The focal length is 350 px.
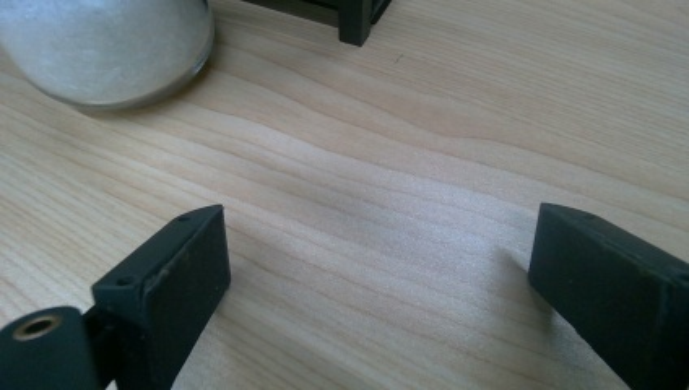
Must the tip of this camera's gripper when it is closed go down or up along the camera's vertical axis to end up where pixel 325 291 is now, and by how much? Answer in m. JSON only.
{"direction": "down", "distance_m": 0.029}

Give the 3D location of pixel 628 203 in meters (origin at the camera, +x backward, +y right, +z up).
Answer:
(-0.145, 0.117, -0.004)

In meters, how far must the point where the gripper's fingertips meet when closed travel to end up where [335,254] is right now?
0.032

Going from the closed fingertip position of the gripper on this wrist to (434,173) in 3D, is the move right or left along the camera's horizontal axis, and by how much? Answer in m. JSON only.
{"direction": "right", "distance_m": 0.030}

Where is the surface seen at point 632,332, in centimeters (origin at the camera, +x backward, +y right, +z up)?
(-6.7, 5.5, -2.6)

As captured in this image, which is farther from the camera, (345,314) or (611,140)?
(611,140)

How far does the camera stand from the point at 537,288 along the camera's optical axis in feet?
0.323

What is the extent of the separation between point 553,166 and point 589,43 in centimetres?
9.2

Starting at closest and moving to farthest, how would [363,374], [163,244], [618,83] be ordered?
[163,244] < [363,374] < [618,83]

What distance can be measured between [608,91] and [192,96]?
0.208 meters

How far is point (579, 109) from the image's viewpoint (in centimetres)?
17.0

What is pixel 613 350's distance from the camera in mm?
72

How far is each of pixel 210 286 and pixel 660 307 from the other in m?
0.091

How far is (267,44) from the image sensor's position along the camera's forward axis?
0.195 metres

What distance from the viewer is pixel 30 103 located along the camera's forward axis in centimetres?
17.6

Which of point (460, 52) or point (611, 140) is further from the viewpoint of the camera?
point (460, 52)

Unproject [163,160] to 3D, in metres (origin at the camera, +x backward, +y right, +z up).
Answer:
(-0.159, -0.082, 0.016)

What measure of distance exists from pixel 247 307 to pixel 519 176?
123 mm

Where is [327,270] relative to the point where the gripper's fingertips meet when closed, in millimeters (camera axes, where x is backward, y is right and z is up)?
(-21, -15, -22)

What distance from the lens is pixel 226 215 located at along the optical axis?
0.479 ft

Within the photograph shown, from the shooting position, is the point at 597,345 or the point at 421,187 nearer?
the point at 597,345

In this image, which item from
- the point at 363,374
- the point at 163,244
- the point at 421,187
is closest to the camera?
the point at 163,244

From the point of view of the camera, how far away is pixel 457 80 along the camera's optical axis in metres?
0.180

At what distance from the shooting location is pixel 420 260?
135 mm

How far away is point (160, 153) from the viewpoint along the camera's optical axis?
0.160 m

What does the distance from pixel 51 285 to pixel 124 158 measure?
58 millimetres

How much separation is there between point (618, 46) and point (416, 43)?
0.360ft
